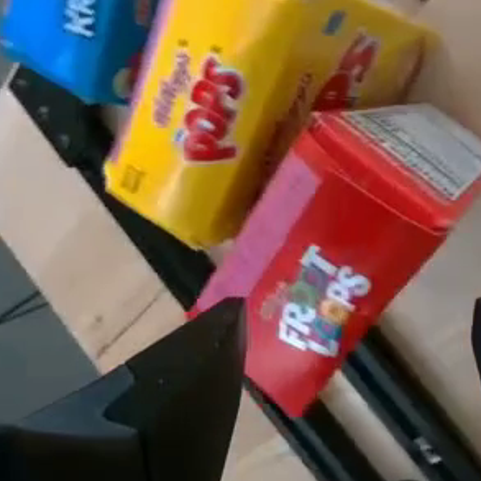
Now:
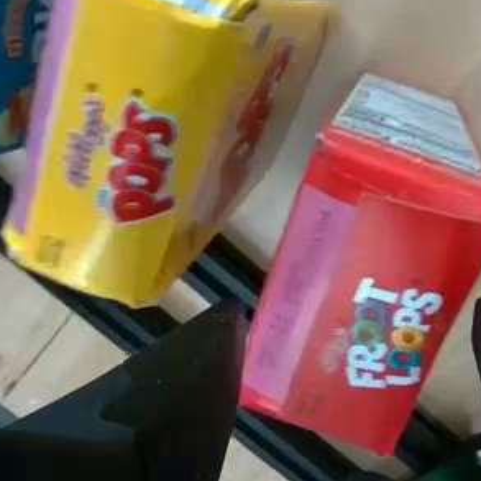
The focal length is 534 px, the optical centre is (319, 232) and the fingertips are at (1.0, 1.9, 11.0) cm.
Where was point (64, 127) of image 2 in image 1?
[159, 75]
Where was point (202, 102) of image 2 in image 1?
[264, 64]
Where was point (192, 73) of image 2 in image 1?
[260, 36]
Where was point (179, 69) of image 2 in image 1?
[250, 32]
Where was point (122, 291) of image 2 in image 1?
[185, 227]
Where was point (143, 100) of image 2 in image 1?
[219, 56]
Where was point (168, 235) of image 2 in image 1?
[226, 182]
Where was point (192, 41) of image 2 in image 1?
[264, 9]
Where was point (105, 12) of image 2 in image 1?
out of view
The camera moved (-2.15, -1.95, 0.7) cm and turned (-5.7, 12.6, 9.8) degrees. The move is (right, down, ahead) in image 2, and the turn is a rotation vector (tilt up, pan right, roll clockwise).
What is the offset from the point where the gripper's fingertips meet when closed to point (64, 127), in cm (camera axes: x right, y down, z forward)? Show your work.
Same point in image 1: (159, 75)
Lens distortion: small
Corrected for the turn = (159, 75) rotated by (5.7, -12.6, -9.8) degrees = (-23, 40)
Parallax in x = -23 − 64 = -87 px
Pixels from centre = -23 − 319 = -342 px
Depth = (focal length × move right − pixels from centre × move ahead) / parallax = (534 × (-2.15) − (-342) × 0.7) / (-87) = (-1148.1 − (-239.4)) / (-87) = -908.7 / (-87) = 10.4 cm
Right of the camera = (x − centre x) × depth / focal length = (64 − 319) × 10.4 / 534 = -5.0 cm
Down from the camera = (y − centre y) × depth / focal length = (127 − 232) × 10.4 / 534 = -2.0 cm
From the fingertips = (right, down, depth) − fingertips = (-5.0, -2.0, 10.4) − (1.0, 1.9, 11.0) = (-6.0, -3.9, -0.6) cm
Is that point where the fingertips would close? no
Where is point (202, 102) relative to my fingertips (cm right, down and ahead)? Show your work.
Same point in image 1: (264, 64)
Lens distortion: small
Corrected for the turn = (264, 64) rotated by (5.7, -12.6, -9.8) degrees = (100, 16)
Parallax in x = 100 − 202 = -102 px
Pixels from centre = 100 − 319 = -219 px
Depth = (focal length × move right − pixels from centre × move ahead) / parallax = (534 × (-2.15) − (-219) × 0.7) / (-102) = (-1148.1 − (-153.3)) / (-102) = -994.8 / (-102) = 9.8 cm
Right of the camera = (x − centre x) × depth / focal length = (202 − 319) × 9.8 / 534 = -2.1 cm
Down from the camera = (y − centre y) × depth / focal length = (102 − 232) × 9.8 / 534 = -2.4 cm
From the fingertips = (right, down, depth) − fingertips = (-2.1, -2.4, 9.8) − (1.0, 1.9, 11.0) = (-3.1, -4.3, -1.2) cm
Is that point where the fingertips would close? no
